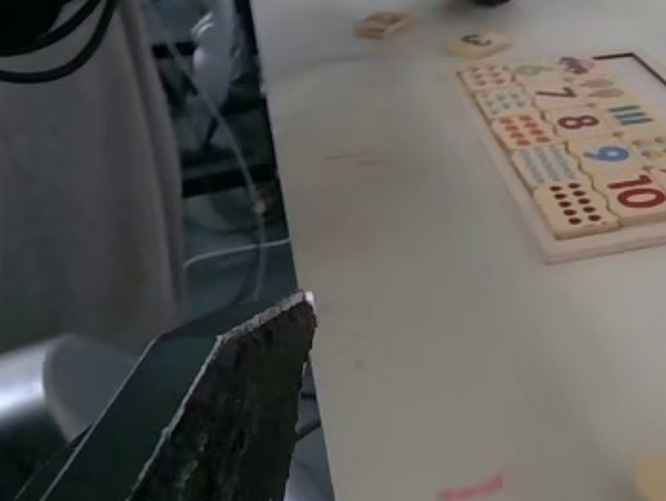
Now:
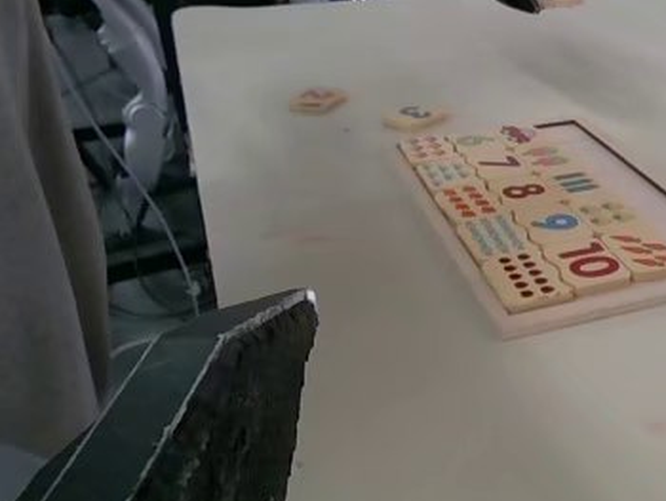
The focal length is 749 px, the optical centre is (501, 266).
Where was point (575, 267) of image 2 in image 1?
[623, 198]
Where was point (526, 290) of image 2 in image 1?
[574, 218]
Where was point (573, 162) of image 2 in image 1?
[628, 95]
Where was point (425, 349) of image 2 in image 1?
[476, 269]
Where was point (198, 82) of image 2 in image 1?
[267, 5]
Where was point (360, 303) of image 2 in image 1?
[418, 224]
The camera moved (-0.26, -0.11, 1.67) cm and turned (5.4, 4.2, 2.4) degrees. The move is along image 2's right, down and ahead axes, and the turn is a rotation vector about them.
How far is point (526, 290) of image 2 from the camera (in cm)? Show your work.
Same point in image 1: (574, 218)
Lens distortion: small
Corrected for the turn = (574, 218) rotated by (-5.4, -4.2, -2.4) degrees = (518, 287)
Shift in x = 518 - 526 = -8 px, too small to triangulate
Depth by eye: about 30.4 cm
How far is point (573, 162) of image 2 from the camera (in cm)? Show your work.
Same point in image 1: (628, 95)
Lens distortion: small
Corrected for the turn = (628, 95) rotated by (-5.4, -4.2, -2.4) degrees = (565, 165)
Shift in x = 565 - 573 = -8 px, too small to triangulate
Depth by eye: about 41.0 cm
